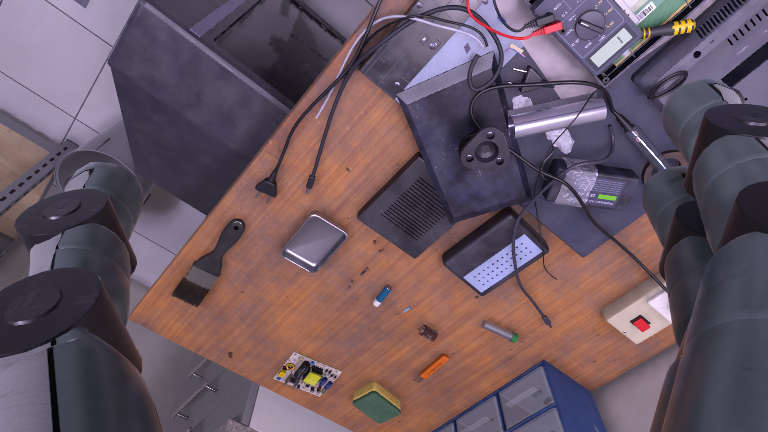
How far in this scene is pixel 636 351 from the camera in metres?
1.004

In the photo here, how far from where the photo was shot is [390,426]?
115.1 cm

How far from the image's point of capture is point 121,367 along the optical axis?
7.2cm

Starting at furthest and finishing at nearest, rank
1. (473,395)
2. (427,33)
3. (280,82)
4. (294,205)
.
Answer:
(473,395)
(280,82)
(294,205)
(427,33)

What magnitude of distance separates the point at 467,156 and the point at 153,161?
2.258 ft

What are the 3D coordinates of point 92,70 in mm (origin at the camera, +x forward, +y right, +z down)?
(1477, -873, -436)

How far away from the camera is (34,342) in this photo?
72 millimetres

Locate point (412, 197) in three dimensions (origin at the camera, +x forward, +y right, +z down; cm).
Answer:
(77.9, 4.5, -2.9)

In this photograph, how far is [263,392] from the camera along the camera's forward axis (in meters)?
1.154

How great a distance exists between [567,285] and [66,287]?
3.018 feet

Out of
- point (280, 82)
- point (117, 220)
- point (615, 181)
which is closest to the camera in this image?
point (117, 220)

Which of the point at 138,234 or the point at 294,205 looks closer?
the point at 294,205

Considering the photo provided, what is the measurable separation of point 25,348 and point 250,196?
754 mm

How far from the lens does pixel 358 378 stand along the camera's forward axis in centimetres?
105.6

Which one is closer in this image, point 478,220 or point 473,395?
point 478,220

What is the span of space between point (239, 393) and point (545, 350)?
0.712 meters

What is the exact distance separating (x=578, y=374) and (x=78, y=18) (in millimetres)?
1598

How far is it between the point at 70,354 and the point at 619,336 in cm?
106.8

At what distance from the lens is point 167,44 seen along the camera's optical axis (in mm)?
789

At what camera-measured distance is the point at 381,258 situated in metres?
0.875

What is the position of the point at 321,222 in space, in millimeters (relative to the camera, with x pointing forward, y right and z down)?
(829, -105, 11)

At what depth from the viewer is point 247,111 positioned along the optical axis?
851 millimetres
